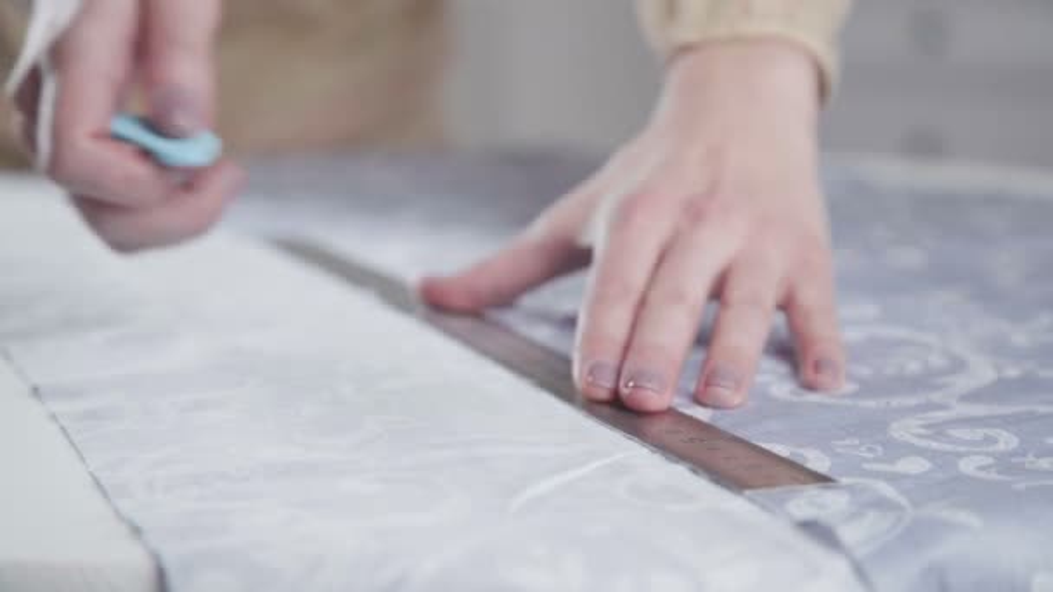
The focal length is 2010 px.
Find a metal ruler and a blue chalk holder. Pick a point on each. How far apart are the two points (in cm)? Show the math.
Metal ruler: at (558, 381), depth ≈ 89.4 cm
Blue chalk holder: at (168, 146), depth ≈ 99.0 cm
Offset across the image ≈ 22.1 cm
Depth offset = 99.0 - 89.4 = 9.6 cm
Distance = sqrt(offset across the image^2 + depth offset^2) = sqrt(22.1^2 + 9.6^2) = 24.1 cm
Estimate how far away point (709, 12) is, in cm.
110.6
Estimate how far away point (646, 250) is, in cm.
95.1
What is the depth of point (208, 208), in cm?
104.7
